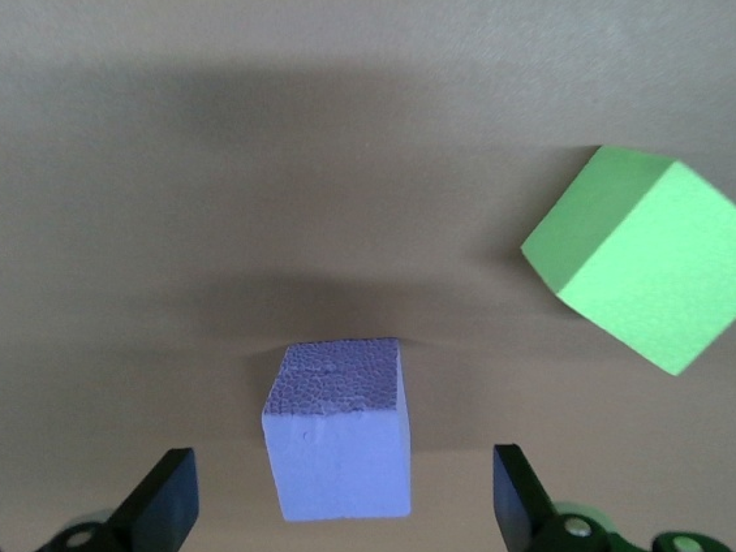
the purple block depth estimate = 209mm.
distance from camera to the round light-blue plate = Not in the image.
